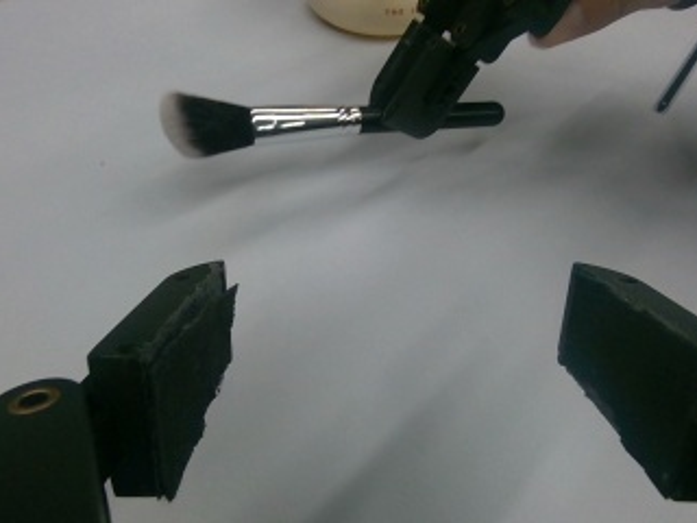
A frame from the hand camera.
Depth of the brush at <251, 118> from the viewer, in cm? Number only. 19.6
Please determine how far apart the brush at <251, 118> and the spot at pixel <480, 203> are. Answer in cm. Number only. 11.4
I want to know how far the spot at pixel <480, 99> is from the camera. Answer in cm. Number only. 28.3
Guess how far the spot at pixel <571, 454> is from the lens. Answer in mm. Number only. 160
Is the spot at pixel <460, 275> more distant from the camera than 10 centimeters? yes
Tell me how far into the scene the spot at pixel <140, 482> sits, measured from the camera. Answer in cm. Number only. 7.0
